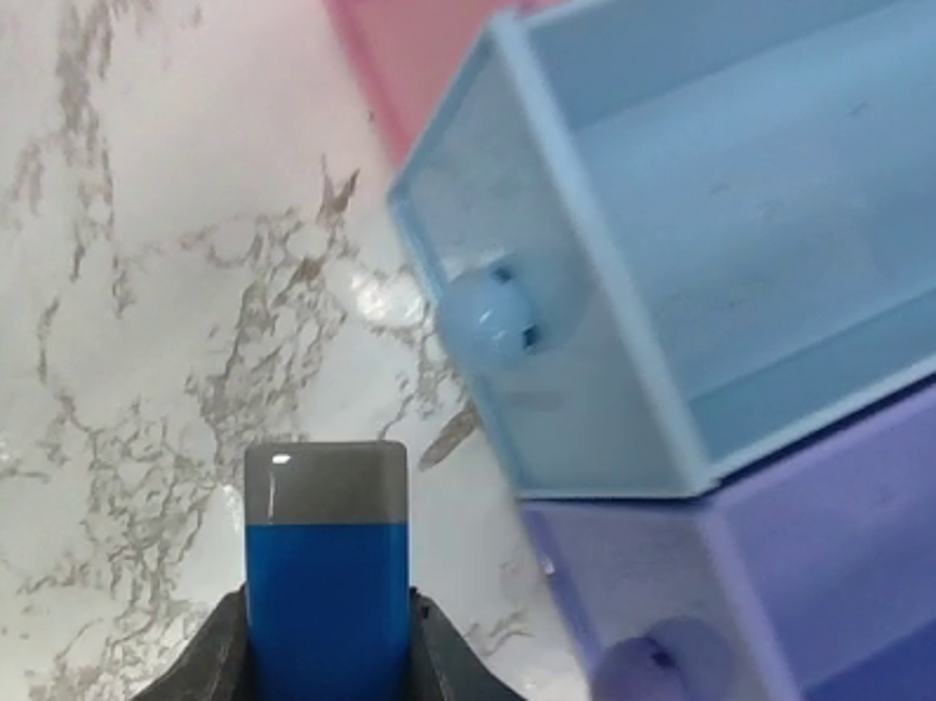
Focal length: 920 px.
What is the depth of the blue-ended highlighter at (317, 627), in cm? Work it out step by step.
Physical size: about 2.1 cm
Edge pixels: (250, 629), (410, 625)
Size in the image = sqrt((410 - 250)^2 + (629 - 625)^2) = 160 px
Depth = focal length * physical size / size in the image = 920 * 2.1 / 160 = 12.1 cm
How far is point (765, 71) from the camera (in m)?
0.22
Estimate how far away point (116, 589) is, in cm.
19.3
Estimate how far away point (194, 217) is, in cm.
19.7
